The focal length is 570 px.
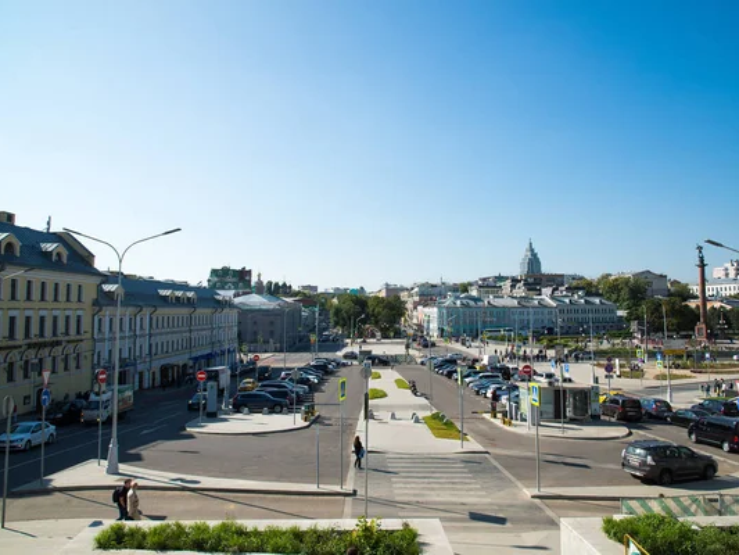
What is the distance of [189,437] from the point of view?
29771 mm

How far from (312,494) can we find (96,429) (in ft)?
67.6

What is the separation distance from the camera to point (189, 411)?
4062cm

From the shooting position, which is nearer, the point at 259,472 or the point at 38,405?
the point at 259,472

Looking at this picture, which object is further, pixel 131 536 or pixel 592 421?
pixel 592 421

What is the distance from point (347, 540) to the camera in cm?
1087

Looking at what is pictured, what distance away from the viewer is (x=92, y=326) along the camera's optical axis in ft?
160

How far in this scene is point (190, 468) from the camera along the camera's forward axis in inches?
897

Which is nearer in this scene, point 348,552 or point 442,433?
point 348,552

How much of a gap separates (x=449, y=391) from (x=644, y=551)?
4403cm

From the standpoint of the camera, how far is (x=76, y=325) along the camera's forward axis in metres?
46.7

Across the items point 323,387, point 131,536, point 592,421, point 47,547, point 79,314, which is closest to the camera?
point 131,536

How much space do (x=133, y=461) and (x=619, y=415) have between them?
94.7 feet

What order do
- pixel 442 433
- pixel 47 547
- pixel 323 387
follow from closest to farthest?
pixel 47 547 → pixel 442 433 → pixel 323 387

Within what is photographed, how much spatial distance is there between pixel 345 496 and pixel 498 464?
7.92 metres

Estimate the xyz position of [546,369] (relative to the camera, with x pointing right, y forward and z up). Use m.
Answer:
(22.46, 71.47, -11.67)

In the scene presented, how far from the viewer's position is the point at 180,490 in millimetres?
19590

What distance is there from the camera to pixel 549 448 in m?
27.4

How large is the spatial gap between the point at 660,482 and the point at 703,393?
3710 centimetres

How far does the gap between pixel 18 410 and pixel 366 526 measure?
36.3m

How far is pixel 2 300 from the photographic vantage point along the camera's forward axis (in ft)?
123

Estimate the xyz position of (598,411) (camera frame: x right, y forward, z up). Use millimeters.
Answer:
(14585, 35952, -8534)

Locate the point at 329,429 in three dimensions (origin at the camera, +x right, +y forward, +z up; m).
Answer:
(-2.31, 32.80, -8.75)
